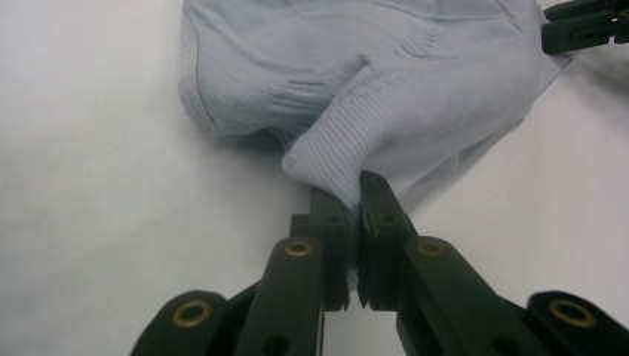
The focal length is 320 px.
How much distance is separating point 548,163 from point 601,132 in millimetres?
73

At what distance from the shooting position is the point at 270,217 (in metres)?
0.149

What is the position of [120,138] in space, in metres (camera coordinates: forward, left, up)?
(0.150, 0.091, 0.019)

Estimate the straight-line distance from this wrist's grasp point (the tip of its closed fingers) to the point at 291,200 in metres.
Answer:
0.046

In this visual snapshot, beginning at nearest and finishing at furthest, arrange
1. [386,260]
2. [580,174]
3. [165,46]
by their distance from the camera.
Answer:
[386,260] → [165,46] → [580,174]

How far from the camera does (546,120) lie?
23.1 cm

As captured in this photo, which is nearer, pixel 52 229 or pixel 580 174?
pixel 52 229

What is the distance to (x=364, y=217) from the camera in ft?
0.287

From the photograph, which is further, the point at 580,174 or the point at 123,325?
the point at 580,174

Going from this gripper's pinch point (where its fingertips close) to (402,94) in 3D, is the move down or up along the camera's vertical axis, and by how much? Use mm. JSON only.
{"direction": "up", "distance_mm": 39}

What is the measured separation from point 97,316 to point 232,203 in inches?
2.55

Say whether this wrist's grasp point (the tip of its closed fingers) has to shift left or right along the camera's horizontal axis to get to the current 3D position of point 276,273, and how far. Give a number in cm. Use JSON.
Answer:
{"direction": "left", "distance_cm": 1.7}

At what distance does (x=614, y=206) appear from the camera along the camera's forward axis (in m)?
0.207

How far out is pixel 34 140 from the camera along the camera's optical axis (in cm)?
14.1

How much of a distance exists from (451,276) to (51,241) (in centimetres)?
14.3

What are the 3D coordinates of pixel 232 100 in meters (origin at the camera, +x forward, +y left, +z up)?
(0.123, 0.031, 0.030)

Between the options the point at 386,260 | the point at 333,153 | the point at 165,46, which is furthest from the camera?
the point at 165,46

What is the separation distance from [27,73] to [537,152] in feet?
0.968

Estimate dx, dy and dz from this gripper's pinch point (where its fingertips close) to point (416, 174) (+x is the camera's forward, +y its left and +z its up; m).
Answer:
(0.048, -0.041, 0.009)

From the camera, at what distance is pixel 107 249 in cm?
12.7

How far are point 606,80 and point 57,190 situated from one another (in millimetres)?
395

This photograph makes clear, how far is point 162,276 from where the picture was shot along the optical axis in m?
0.127

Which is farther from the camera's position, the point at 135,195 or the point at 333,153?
the point at 135,195

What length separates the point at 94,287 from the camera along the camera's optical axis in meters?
0.120

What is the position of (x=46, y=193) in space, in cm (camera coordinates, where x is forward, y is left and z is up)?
(13.2, 11.1, -0.6)

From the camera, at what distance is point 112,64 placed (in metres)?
0.167

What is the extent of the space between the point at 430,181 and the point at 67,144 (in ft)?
0.592
